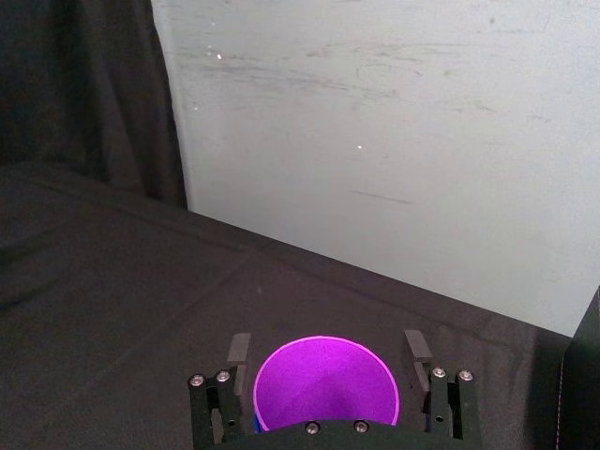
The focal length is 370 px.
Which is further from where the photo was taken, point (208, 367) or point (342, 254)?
point (342, 254)

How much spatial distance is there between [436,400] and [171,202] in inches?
34.58

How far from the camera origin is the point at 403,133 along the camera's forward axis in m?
0.62

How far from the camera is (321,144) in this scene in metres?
0.71

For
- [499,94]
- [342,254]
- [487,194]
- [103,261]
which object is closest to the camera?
[103,261]

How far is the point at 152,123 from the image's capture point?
823 millimetres

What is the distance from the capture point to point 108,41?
0.73 m

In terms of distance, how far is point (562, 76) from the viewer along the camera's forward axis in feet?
1.59

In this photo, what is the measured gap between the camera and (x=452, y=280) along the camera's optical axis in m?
0.69

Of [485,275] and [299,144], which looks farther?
[299,144]

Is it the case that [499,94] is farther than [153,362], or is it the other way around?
[499,94]

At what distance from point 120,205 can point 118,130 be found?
0.34m

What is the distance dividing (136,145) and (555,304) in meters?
0.89

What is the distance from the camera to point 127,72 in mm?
766

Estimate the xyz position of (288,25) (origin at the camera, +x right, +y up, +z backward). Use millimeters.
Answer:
(-27, 362, -647)

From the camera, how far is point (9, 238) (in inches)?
18.55

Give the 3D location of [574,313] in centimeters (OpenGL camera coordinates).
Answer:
(44.7, -13.7, -60.4)

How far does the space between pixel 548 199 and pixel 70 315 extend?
0.64 metres

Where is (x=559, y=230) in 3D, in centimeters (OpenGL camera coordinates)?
(39.3, 0.1, -56.3)

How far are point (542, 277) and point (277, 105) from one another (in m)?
0.57

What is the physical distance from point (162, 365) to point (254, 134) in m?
0.58

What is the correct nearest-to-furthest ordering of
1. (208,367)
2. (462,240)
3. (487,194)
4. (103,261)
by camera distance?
1. (208,367)
2. (103,261)
3. (487,194)
4. (462,240)

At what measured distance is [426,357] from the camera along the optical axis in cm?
15.9
